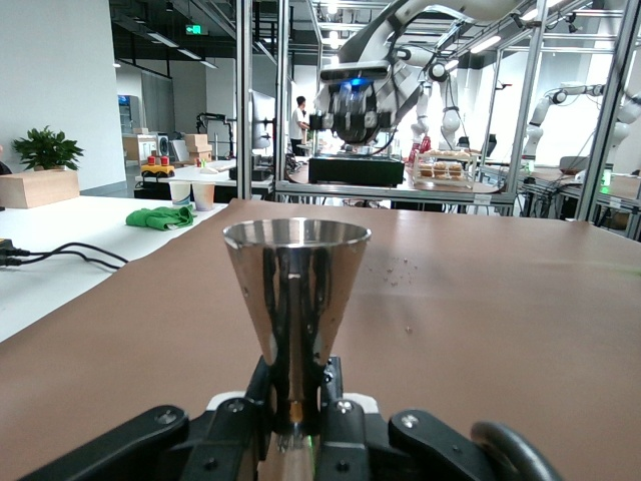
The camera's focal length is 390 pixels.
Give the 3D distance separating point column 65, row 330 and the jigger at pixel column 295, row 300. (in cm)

48.4 centimeters

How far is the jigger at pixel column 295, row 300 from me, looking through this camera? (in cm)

10.5 centimeters

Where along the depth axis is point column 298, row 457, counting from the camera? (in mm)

125 millimeters

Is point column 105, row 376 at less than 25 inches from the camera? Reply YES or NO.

YES

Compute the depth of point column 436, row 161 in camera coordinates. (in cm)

218.1 centimeters

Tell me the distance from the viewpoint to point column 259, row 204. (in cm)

131.4 centimeters

